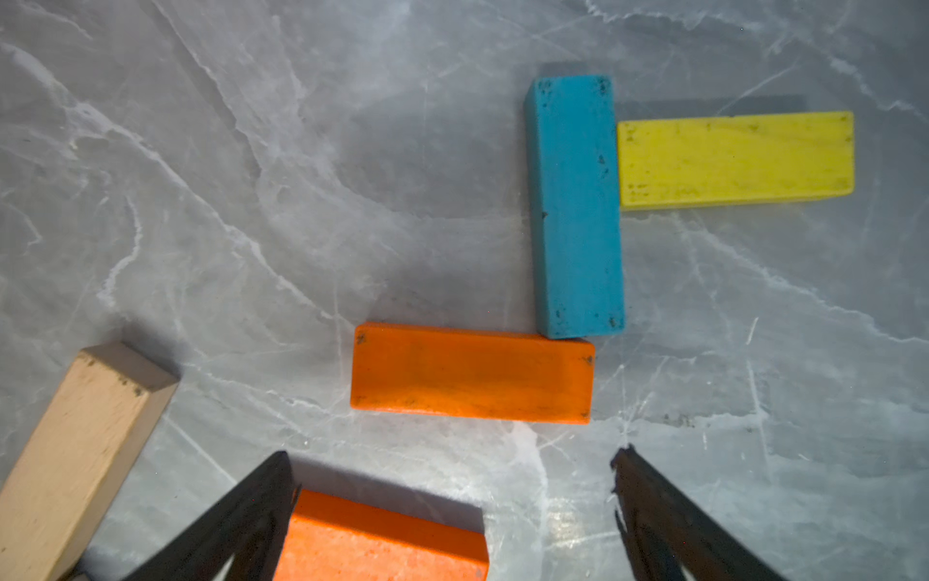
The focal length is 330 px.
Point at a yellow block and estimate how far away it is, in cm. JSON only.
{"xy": [753, 158], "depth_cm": 12.2}
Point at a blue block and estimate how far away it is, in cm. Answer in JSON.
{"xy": [569, 103], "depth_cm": 12.1}
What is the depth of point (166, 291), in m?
0.133
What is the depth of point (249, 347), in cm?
13.4
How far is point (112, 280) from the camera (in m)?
0.132
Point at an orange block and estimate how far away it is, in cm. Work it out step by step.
Position in the image: (421, 370)
Opposite edges: (352, 365), (592, 382)
Size in pixels = √((592 − 352)² + (382 − 365)²) = 241 px
Real size ≈ 9.0 cm
Distance = focal length × real size ÷ size in pixels = 330 × 9.0 ÷ 241 = 12.3 cm
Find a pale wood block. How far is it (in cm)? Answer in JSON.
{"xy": [114, 392], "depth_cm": 11.8}
